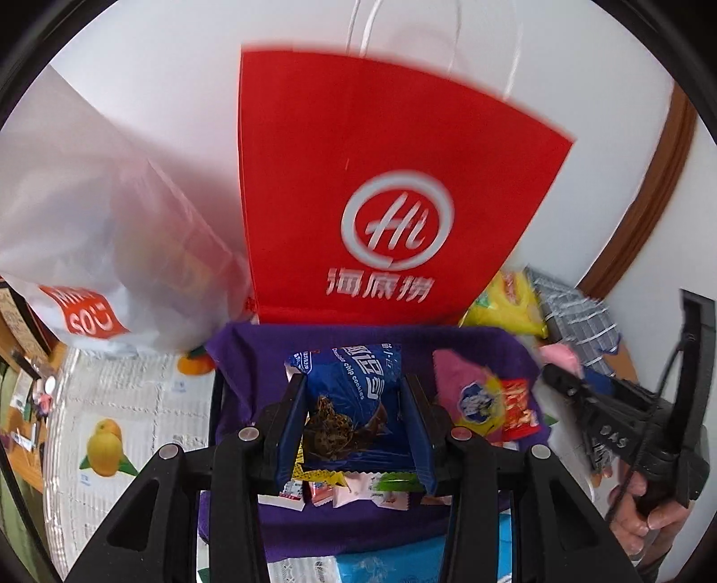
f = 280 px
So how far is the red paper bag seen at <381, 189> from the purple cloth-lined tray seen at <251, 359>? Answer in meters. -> Approximately 0.195 meters
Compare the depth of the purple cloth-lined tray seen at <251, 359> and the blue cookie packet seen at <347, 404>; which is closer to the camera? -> The blue cookie packet
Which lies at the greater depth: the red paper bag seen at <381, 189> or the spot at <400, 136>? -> The red paper bag seen at <381, 189>
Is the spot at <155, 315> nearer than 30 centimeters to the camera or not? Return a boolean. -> True
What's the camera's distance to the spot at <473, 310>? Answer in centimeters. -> Approximately 31.4 centimeters
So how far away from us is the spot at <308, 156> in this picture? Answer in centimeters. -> Approximately 14.5 centimeters
